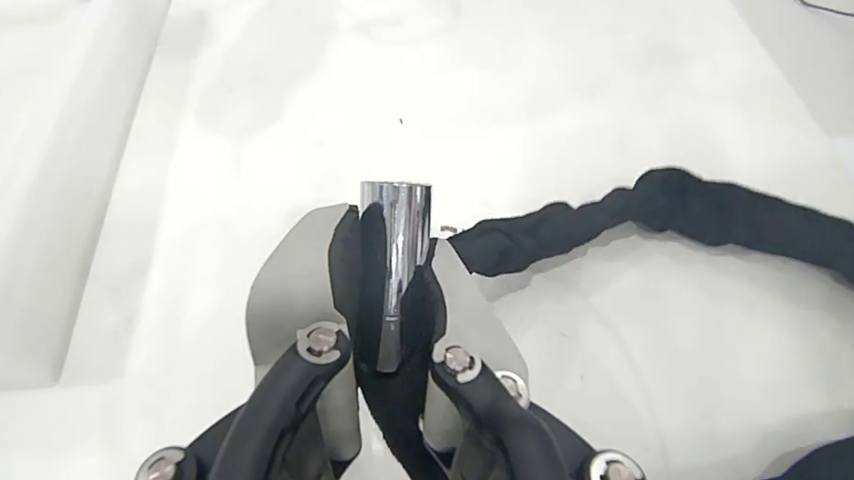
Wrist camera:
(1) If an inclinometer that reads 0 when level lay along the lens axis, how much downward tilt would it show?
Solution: 59°.
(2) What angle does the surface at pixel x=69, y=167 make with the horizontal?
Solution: 89°.
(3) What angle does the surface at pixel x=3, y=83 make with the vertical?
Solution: 85°.
